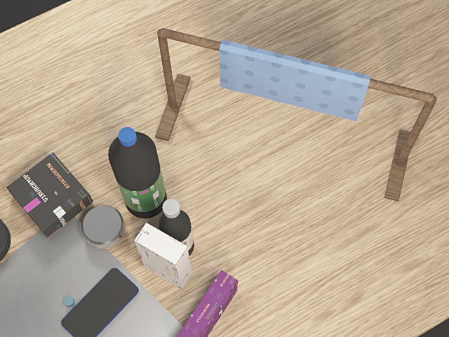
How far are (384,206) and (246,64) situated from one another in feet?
1.441

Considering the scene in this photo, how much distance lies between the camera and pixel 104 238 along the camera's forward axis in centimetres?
154.2

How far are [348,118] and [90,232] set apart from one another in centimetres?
55.7

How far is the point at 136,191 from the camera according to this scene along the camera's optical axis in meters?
1.454

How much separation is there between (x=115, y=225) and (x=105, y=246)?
0.047 metres

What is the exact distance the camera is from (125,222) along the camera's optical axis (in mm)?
1594

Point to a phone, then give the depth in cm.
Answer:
(100, 305), 151.7 cm

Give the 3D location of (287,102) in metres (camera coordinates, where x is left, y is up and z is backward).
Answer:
(-0.121, 0.128, -1.492)

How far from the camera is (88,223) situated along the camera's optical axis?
155.5 cm

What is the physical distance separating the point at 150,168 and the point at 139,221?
233mm

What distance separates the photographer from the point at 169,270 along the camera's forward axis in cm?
144.5

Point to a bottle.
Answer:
(137,173)

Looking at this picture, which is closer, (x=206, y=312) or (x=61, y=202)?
(x=206, y=312)

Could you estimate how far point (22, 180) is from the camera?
5.183 ft

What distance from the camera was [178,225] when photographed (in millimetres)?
1408

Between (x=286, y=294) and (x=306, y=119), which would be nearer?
(x=286, y=294)

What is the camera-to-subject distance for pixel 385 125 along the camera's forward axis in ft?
5.494

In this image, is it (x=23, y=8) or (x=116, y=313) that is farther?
(x=23, y=8)

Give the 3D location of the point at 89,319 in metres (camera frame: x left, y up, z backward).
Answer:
(0.263, -0.293, -1.507)
